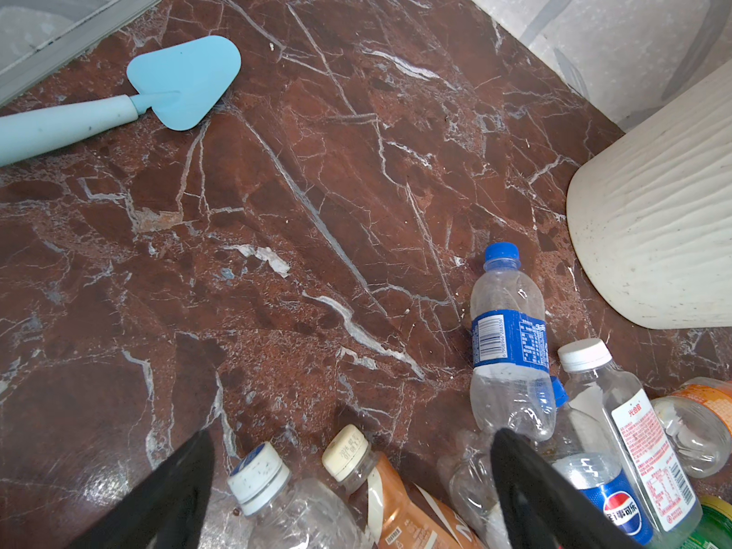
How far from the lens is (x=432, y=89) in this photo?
373mm

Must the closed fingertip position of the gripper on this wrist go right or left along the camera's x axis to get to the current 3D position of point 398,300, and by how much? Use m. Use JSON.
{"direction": "right", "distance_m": 0.034}

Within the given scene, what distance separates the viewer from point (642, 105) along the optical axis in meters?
0.49

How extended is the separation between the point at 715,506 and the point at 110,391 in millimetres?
518

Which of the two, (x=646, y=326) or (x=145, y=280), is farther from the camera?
(x=646, y=326)

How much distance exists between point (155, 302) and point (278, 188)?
13.1 centimetres

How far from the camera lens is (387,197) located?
311 millimetres

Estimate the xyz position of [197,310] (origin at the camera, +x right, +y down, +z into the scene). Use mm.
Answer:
(-127, 25, 227)

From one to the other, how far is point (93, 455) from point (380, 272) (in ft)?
0.78

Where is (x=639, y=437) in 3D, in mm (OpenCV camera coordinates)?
(235, 131, 277)

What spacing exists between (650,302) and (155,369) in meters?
0.47

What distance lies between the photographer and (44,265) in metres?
0.20

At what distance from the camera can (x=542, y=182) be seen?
395 millimetres

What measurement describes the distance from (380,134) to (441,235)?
119 millimetres

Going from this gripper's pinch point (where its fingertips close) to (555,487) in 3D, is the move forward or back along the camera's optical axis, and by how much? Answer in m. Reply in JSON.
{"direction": "back", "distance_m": 0.023}

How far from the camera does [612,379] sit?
291 millimetres

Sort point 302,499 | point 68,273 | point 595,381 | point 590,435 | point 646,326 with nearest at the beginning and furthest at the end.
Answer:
point 302,499 < point 68,273 < point 590,435 < point 595,381 < point 646,326

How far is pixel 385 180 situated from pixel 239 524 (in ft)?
0.95

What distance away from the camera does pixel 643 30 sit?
42.7 cm

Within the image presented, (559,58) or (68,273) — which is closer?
(68,273)

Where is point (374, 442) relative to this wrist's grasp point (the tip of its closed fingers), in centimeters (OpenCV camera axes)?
(1.1, 7.4, 15.2)

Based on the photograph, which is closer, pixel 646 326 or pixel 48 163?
pixel 48 163

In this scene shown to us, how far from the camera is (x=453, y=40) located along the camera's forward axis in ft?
1.35

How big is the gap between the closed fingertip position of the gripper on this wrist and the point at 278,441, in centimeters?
15.7

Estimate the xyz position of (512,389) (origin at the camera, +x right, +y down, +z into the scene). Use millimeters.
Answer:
(108, 80, 234)

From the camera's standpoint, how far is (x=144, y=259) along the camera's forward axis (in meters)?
0.22

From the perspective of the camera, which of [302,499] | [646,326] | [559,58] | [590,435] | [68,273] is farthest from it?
[559,58]
